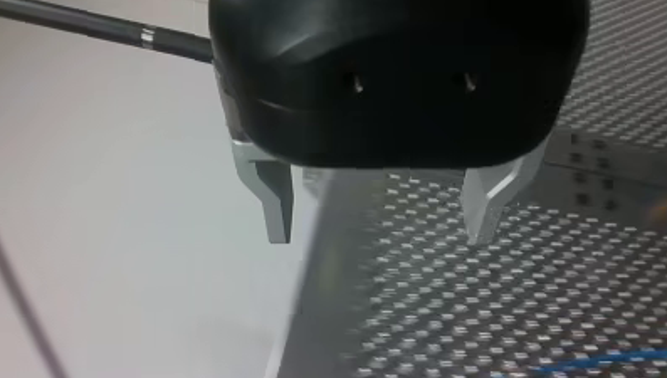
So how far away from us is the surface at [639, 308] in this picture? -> That's 44.1 cm.
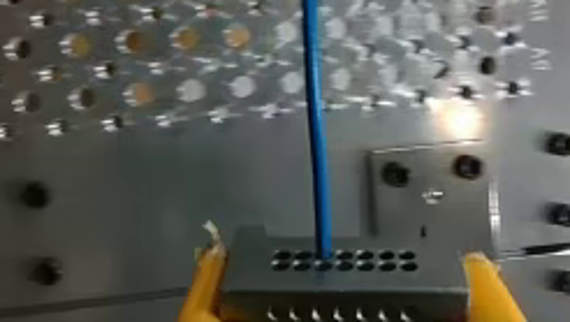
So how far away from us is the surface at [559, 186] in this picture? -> That's 28.9 cm.
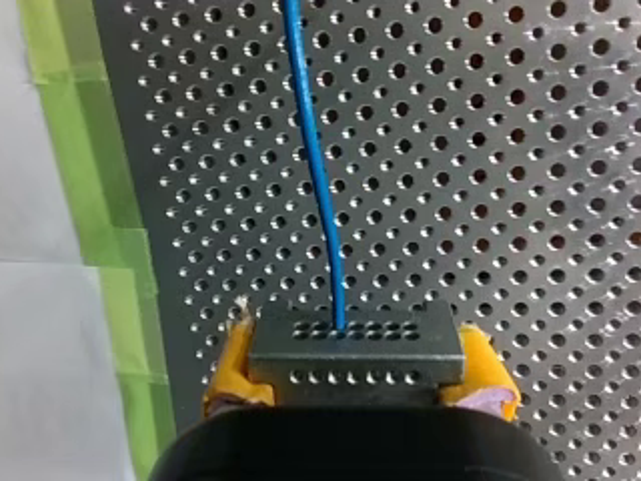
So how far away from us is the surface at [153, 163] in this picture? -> That's 38.1 cm.
